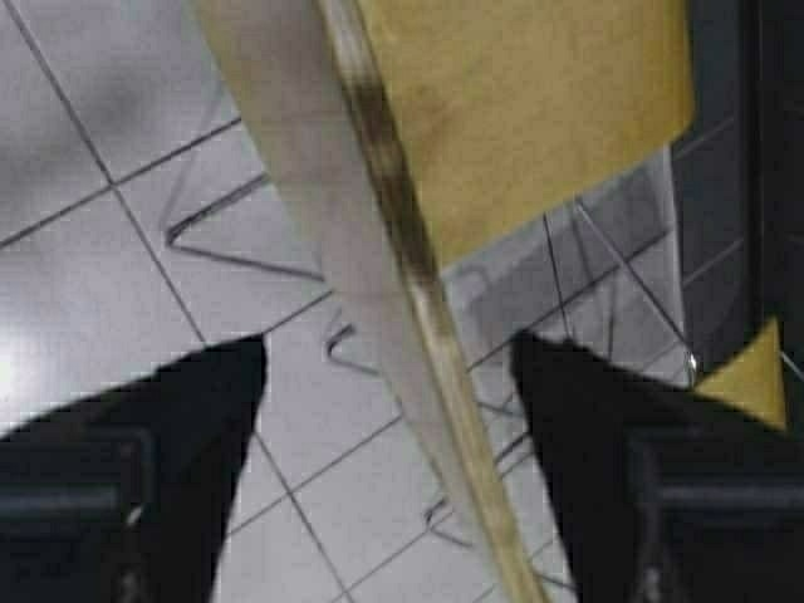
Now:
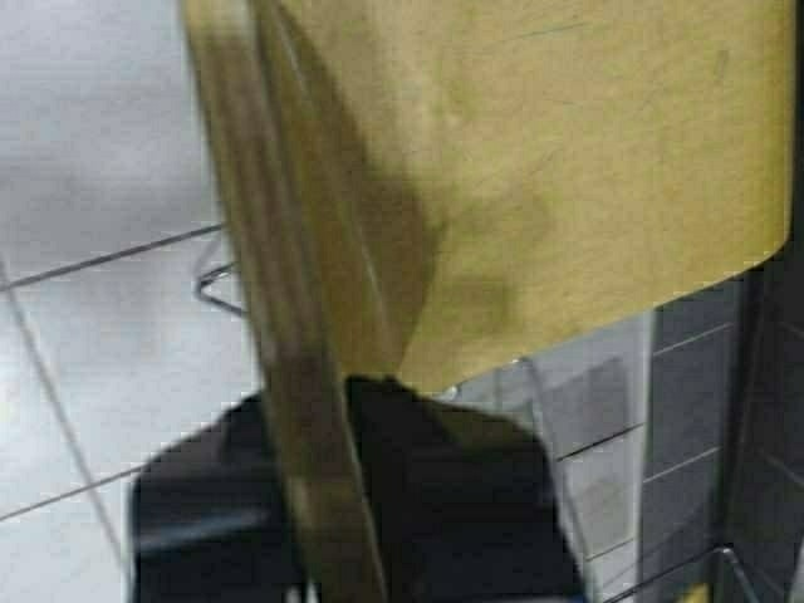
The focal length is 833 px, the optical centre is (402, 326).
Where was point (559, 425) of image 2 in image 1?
[602, 238]
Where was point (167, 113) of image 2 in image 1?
out of view
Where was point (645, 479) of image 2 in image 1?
[684, 279]
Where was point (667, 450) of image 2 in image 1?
[697, 250]
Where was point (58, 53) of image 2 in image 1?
out of view
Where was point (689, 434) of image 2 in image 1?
[716, 233]
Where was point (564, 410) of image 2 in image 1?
[605, 223]
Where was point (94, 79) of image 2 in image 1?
out of view
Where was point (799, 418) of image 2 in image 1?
out of view
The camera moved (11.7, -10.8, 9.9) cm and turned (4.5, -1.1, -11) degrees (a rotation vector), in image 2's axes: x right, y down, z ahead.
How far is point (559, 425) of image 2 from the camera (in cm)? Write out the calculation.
In image 1: (602, 238)
Lens distortion: small
Without the rotation = (602, 238) rotated by (-4.5, 1.1, 11) degrees = (625, 344)
Disparity in y = 344 - 425 = -81 px
Pixels from centre = 344 - 326 = 18 px
Depth = (focal length * move down - pixels from centre * move ahead) / disparity = (833 * (-10.8) - 18 * 9.9) / (-81) = (-8996.4 - 178.2) / (-81) = -9174.6 / (-81) = 113.3 cm
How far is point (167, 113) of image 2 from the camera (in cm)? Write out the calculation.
In image 1: out of view, so can't triangulate
Depth ~ 79.5 cm
